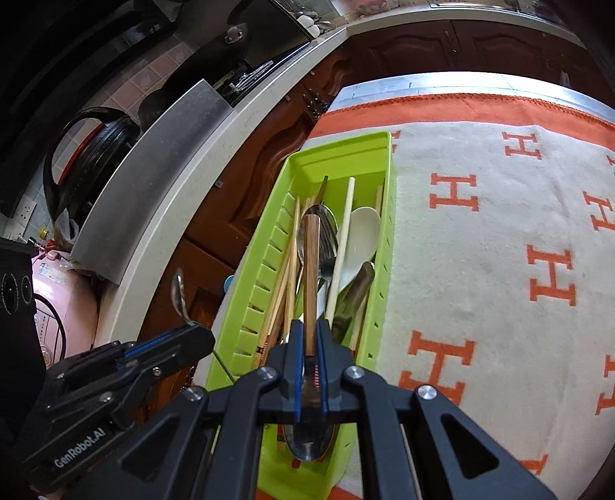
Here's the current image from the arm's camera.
the surface at (270, 365) depth (cm): 8.6
closest to lens, the surface at (444, 183) or the surface at (257, 395): surface at (257, 395)
the surface at (180, 213) camera depth (cm): 25.9
